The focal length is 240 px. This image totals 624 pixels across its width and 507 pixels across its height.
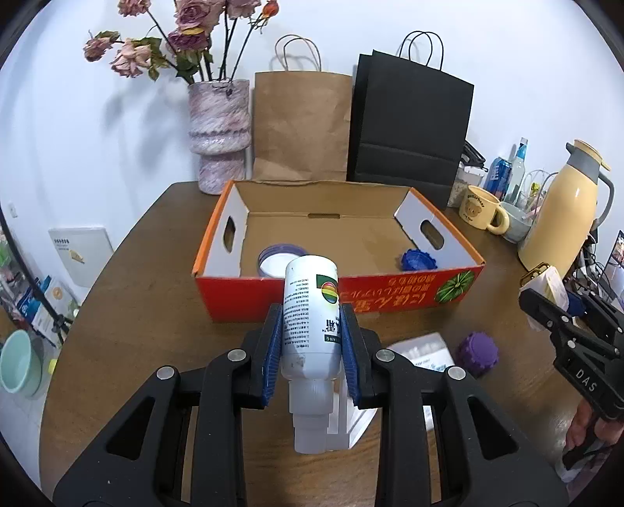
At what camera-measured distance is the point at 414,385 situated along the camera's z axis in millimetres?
58

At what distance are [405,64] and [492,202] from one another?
1.270 ft

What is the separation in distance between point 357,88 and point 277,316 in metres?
0.484

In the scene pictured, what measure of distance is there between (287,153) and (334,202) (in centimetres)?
16.0

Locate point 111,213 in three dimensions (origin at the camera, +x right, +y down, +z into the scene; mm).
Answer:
(-634, -107, 568)

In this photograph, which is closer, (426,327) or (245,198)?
(426,327)

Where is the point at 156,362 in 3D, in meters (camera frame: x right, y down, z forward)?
(-0.152, 0.114, 0.182)

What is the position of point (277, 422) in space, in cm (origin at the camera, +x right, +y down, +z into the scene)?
(-2.7, 14.4, 15.9)

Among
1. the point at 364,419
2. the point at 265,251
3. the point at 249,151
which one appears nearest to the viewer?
the point at 364,419

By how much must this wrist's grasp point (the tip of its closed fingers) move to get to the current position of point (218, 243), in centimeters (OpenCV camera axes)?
(-10.1, -3.9, 12.2)

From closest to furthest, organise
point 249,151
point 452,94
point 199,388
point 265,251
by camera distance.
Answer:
point 199,388
point 265,251
point 452,94
point 249,151

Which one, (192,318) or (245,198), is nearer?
(192,318)

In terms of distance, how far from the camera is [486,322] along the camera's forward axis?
0.827ft

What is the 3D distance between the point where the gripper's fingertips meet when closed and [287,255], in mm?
197

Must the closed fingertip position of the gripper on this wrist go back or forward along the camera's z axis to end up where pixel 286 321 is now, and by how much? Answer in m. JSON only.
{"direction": "back", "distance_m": 0.027}

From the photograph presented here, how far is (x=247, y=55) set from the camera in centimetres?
38.4

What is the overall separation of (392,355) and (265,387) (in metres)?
0.044

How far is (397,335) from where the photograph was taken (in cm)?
24.0

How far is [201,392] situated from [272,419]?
0.478 feet

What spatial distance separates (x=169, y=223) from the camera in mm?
377

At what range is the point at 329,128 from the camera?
44.5 cm

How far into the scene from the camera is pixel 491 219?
45.1cm

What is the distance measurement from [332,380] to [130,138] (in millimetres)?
689

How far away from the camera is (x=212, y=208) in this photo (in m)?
0.425

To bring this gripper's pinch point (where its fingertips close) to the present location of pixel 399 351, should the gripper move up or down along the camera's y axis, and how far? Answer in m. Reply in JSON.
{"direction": "down", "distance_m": 0.052}

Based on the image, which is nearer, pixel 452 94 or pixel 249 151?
pixel 452 94

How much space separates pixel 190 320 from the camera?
0.757 feet
